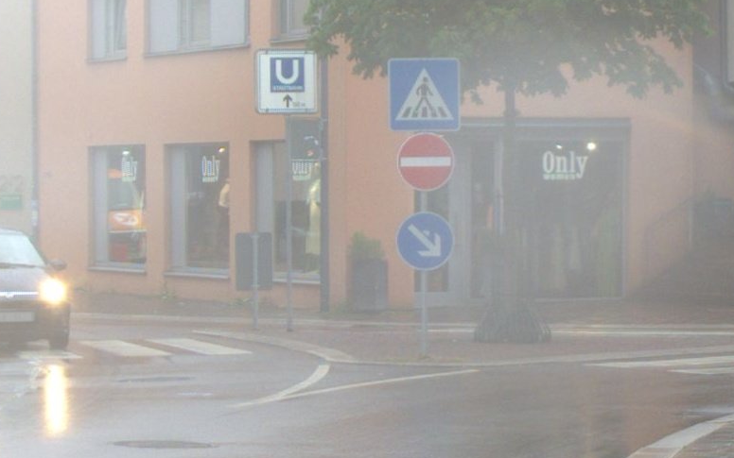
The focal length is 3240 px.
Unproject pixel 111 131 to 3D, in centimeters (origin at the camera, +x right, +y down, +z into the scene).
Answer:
(-475, -180, 6006)

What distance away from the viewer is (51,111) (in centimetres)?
6662

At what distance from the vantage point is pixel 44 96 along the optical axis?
2621 inches

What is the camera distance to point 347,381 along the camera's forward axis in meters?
30.6

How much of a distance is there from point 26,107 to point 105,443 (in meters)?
44.3

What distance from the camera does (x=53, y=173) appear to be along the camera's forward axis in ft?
219

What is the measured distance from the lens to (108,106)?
60.2 meters

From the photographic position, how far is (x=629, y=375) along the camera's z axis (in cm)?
3308

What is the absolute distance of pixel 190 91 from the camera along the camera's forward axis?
5626 centimetres

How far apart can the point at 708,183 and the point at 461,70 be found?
18.9 metres

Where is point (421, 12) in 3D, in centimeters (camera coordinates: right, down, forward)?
(64, -254, 3840)

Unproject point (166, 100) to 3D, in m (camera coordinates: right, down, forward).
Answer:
(-3.53, -2.25, 57.18)

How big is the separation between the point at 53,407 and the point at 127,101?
2211cm

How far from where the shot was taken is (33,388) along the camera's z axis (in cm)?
3741

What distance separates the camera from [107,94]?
60235 mm
